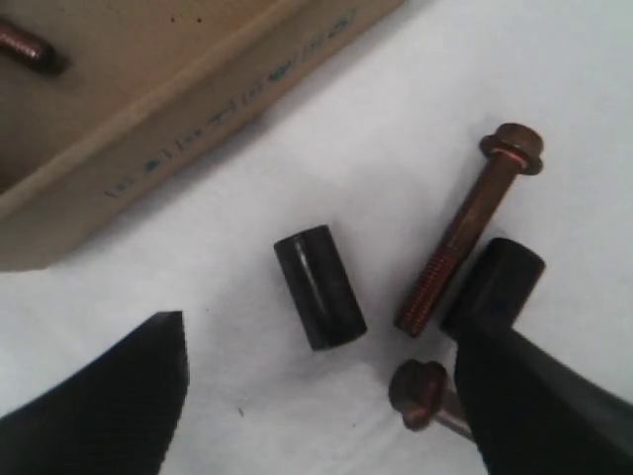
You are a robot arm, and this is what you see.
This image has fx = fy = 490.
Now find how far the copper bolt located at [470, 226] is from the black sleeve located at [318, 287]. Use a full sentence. The distance separating the black sleeve located at [318, 287] and the copper bolt located at [470, 226] is roughly 4.7 centimetres.
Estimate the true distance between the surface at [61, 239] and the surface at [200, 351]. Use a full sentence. The surface at [61, 239] and the surface at [200, 351] sit about 4.7 centimetres from each other.
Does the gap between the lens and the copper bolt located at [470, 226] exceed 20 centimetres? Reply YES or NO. NO
